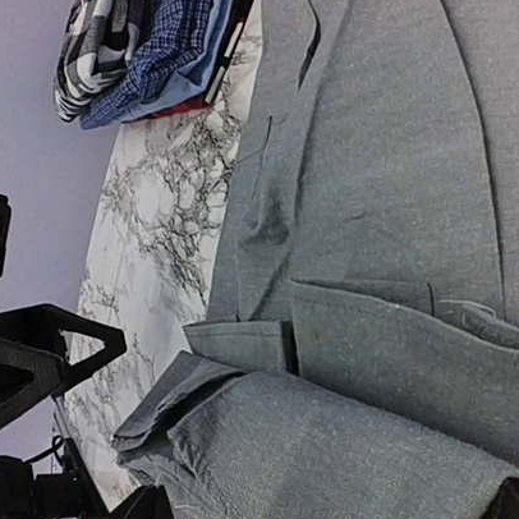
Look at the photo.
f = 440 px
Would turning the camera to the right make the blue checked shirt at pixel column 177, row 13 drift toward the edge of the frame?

yes

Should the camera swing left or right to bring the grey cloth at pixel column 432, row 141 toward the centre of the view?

right

